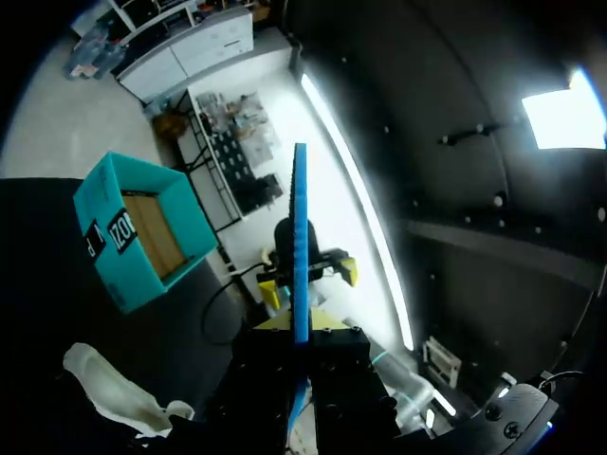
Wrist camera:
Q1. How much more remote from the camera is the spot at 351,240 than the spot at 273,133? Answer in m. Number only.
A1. 0.46

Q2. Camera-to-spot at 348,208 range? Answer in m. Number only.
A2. 3.33

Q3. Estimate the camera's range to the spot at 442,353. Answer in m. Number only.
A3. 2.49

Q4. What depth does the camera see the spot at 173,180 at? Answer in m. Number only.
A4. 0.56

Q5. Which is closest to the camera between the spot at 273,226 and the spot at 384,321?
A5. spot at 273,226

